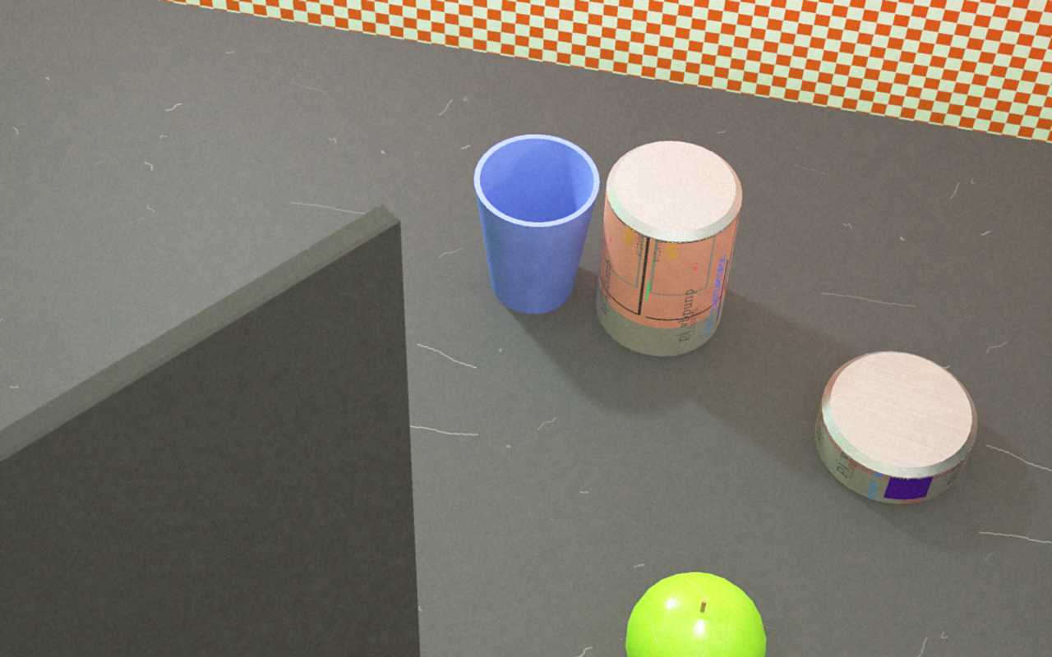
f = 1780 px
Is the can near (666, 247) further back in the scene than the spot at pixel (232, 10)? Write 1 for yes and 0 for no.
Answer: 0
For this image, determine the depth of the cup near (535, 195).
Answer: The estimated depth of the cup near (535, 195) from the camera is 104.3 cm.
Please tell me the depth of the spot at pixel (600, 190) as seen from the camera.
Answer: The spot at pixel (600, 190) is at a depth of 111.0 cm.
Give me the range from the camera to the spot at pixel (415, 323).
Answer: In this image, the depth of the spot at pixel (415, 323) is roughly 104.2 cm.
